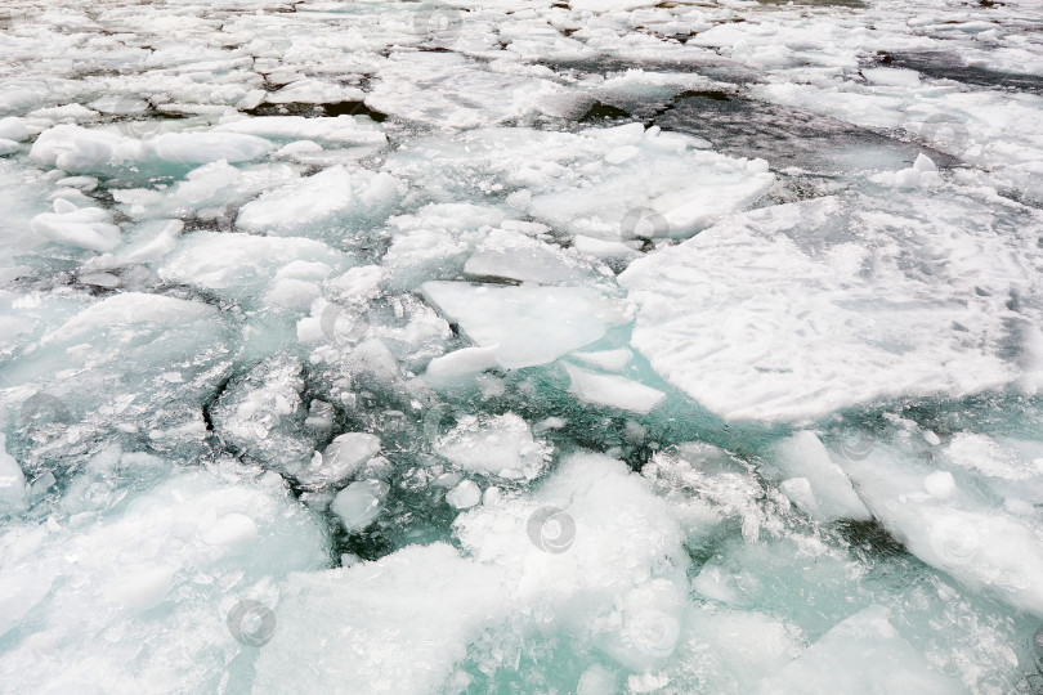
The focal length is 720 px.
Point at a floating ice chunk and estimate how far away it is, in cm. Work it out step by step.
Position in the image: (836, 304)
Opposite edges: (635, 327), (1037, 281)
Size in pixels = sqrt((1037 - 635)**2 + (327 - 281)**2) = 405 px
Real size ~ 240.0 cm
Distance from the camera = focal length * real size / size in pixels = 720 * 240.0 / 405 = 426.7 cm
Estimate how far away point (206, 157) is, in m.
5.98
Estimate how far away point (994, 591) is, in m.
2.96
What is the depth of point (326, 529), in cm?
316.2
